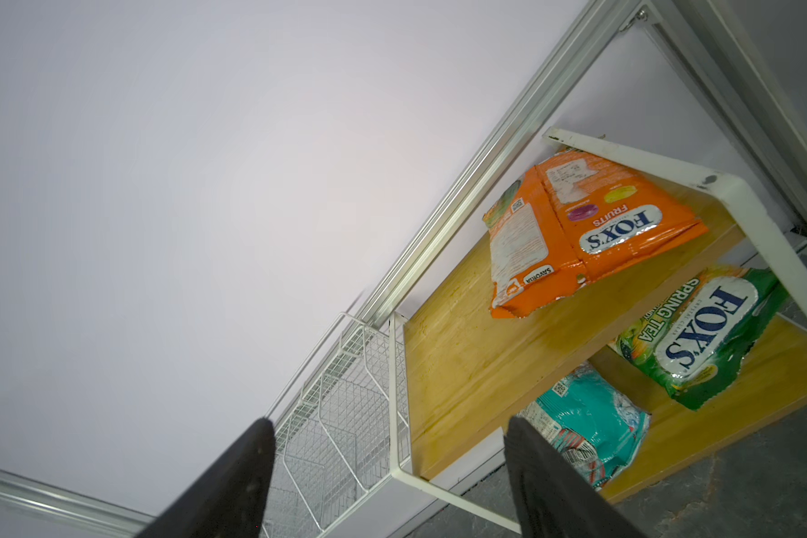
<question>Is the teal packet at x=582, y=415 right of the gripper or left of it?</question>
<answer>right</answer>
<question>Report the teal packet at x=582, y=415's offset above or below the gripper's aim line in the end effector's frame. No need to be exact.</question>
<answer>19 centimetres down</answer>
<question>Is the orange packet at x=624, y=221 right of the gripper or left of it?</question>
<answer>right</answer>
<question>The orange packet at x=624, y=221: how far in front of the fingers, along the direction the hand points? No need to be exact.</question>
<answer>~12 centimetres</answer>
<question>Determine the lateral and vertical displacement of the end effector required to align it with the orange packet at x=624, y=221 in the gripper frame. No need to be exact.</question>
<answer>15 centimetres right, 2 centimetres up</answer>
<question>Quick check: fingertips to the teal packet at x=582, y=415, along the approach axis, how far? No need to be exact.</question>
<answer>~15 centimetres</answer>
